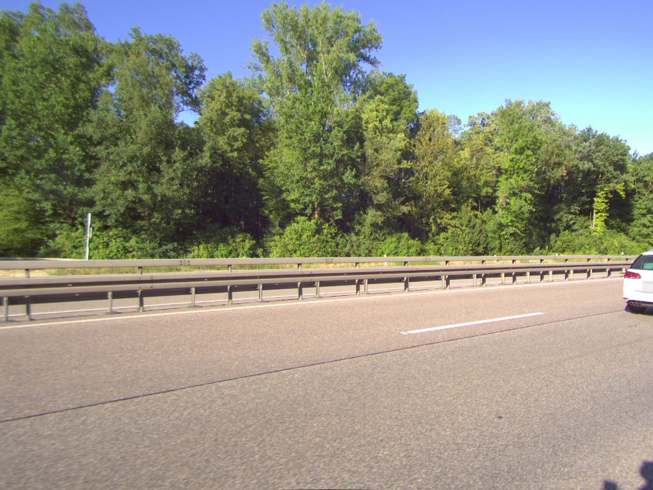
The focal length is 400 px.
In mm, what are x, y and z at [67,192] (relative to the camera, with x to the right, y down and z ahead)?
(-20178, -3954, 31506)

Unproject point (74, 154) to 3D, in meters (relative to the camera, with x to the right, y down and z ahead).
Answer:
(-18.32, -6.33, 29.41)

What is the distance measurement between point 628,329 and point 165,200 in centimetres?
3017

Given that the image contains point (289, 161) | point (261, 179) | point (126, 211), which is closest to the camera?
point (126, 211)

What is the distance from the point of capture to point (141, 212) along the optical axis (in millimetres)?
33488

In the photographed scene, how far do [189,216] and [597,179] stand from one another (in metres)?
57.5

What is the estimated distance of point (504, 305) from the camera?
370 inches

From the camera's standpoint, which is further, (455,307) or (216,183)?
(216,183)

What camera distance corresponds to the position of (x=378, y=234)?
125 feet

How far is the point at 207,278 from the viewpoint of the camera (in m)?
9.40

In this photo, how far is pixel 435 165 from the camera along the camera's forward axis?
44.6m

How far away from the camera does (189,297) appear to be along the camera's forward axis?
511 inches

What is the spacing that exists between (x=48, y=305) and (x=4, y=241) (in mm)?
26319

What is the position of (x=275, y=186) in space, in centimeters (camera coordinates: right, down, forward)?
(-505, -558, 4025)

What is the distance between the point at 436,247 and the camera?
42.1m

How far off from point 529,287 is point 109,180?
28.0 meters

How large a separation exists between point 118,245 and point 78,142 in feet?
25.6

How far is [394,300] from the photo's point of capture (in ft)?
32.2

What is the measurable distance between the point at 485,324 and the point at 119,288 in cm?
724

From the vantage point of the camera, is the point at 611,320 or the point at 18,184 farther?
the point at 18,184

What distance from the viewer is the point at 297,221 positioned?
35397mm

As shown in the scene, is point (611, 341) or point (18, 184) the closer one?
point (611, 341)

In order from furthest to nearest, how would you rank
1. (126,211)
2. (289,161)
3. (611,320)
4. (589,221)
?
(589,221) > (289,161) > (126,211) > (611,320)
